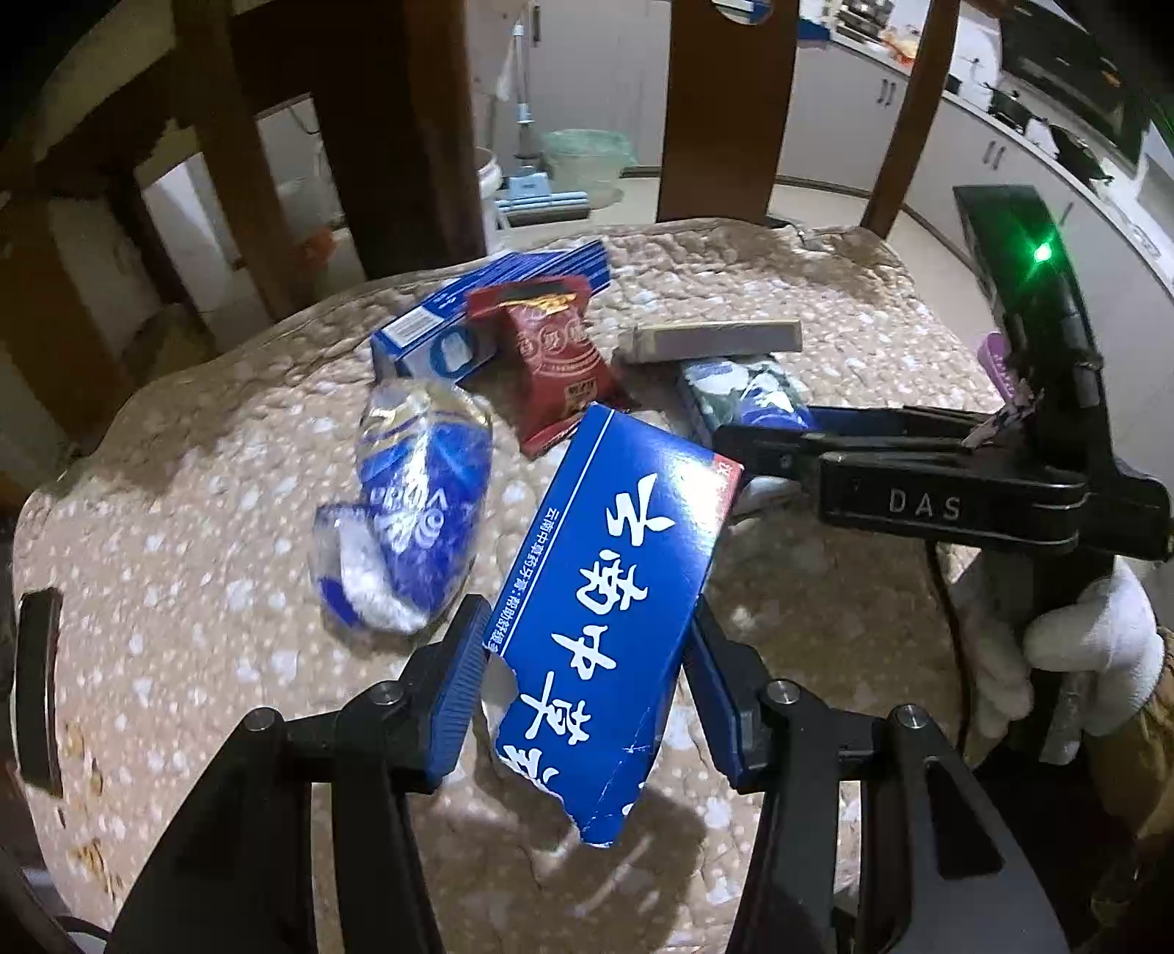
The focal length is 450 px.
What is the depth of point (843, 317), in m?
0.276
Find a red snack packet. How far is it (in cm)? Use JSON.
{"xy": [569, 372], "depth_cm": 19.5}
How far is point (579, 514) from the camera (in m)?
0.112
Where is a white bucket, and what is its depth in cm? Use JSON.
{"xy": [495, 170], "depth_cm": 64.6}
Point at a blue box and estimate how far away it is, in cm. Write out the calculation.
Position in the image: (593, 610)
Edges: (499, 595), (681, 650)
Size in pixels = √((681 − 499)² + (650 − 595)²) = 190 px
Real size ≈ 4.6 cm
Depth = focal length × real size / size in pixels = 450 × 4.6 / 190 = 10.9 cm
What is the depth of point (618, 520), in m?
0.110
